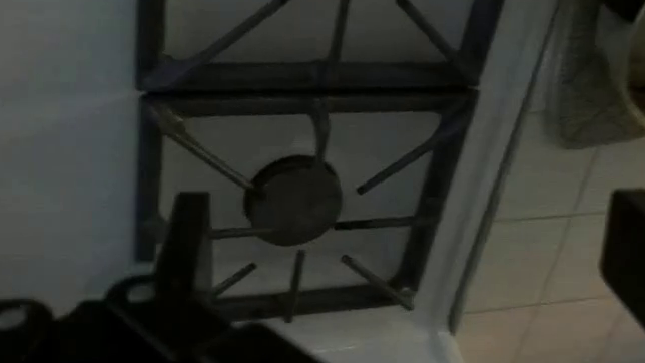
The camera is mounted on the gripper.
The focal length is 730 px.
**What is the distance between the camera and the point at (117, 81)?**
0.495 m.

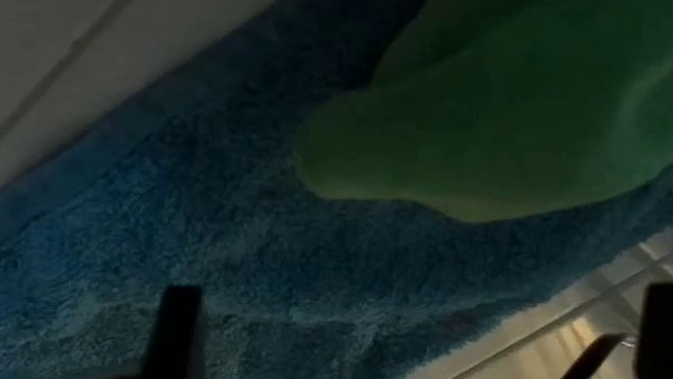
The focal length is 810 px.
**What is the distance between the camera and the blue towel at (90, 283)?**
0.210 m.

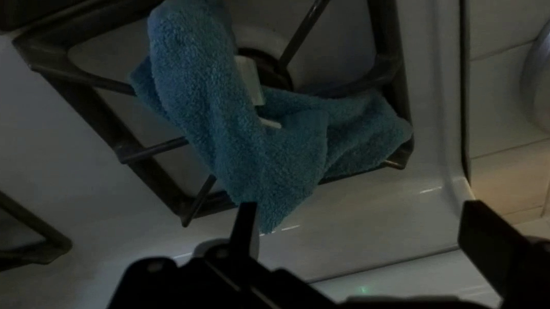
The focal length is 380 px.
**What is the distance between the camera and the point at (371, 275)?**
0.405 m.

